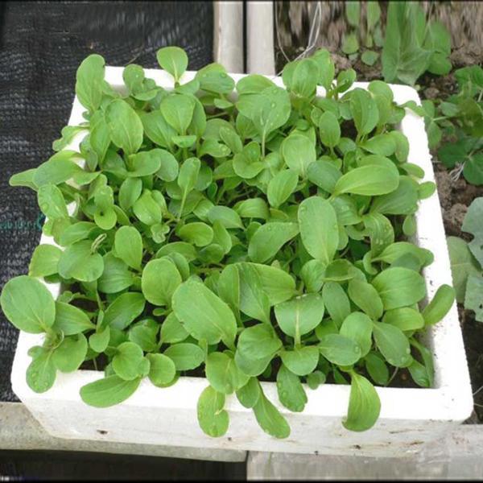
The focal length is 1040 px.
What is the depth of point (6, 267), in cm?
130.7
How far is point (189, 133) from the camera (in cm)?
113.2
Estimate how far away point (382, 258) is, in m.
1.055
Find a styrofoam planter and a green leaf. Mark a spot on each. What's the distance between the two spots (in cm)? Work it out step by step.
Styrofoam planter: at (324, 402), depth ≈ 98.6 cm
Green leaf: at (204, 313), depth ≈ 97.3 cm
Difference in the image plane ≈ 14.2 cm
Depth difference = 98.6 - 97.3 = 1.3 cm
Total distance = √(difference in the image plane² + depth difference²) = √(14.2² + 1.3²) = 14.3 cm
